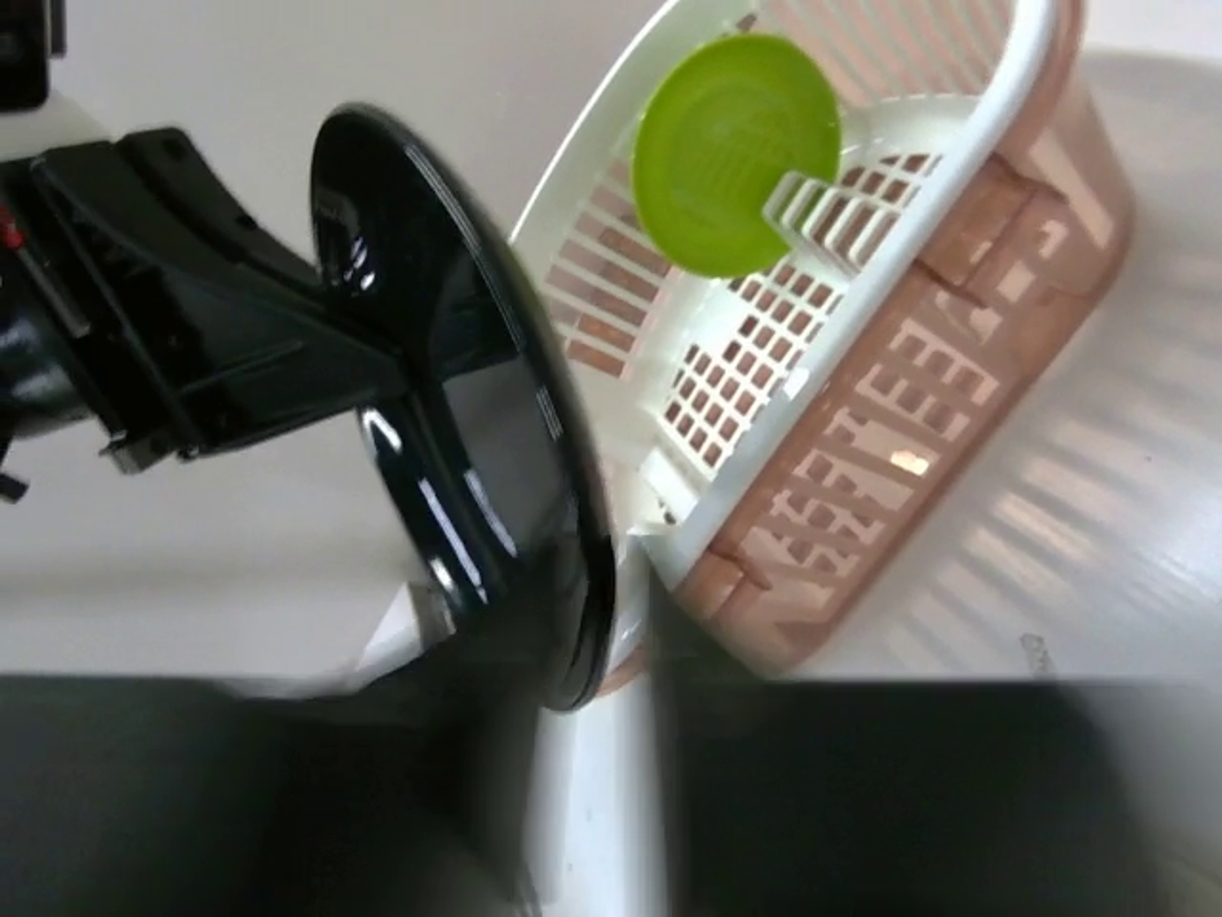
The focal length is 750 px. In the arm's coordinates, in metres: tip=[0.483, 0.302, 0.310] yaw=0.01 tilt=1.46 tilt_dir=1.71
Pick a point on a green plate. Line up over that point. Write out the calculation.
Green plate: at (745, 113)
Going straight down, the gripper lands at: (1121, 729)
Offset right in the image ≈ -0.066 m
Offset up in the image ≈ 0.364 m
Image right, in the arm's axes = (cos(yaw), sin(yaw)) = (cos(0.01), sin(0.01)) = (1.000, 0.010)
Image up, in the arm's axes = (-sin(yaw), cos(yaw)) = (-0.010, 1.000)
Move = offset right * image right + offset up * image up = -0.066 * (1.000, 0.010) + 0.364 * (-0.010, 1.000) = (-0.070, 0.363) m
Target = tip + move = (0.483, 0.302) + (-0.070, 0.363) = (0.413, 0.665) m
Length of the move = sqrt((-0.070)^2 + 0.363^2) = 0.370 m
Lined up to begin with (within 0.02 m)? 0.370 >= 0.02, so no
